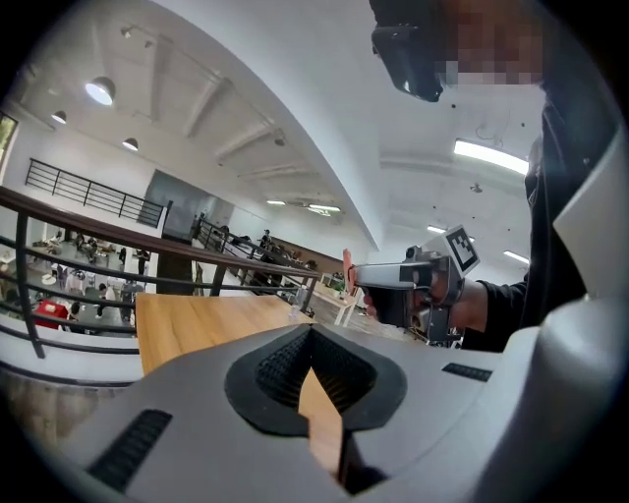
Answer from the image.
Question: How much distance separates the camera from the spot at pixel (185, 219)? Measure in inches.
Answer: 169.6 inches

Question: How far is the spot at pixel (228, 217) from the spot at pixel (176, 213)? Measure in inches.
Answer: 78.5 inches

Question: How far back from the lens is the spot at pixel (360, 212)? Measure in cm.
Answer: 215.9 centimetres

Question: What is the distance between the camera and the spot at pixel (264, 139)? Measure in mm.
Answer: 2940 millimetres

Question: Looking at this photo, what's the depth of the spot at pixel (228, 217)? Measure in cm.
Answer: 555.1 centimetres

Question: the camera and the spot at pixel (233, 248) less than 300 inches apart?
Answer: yes

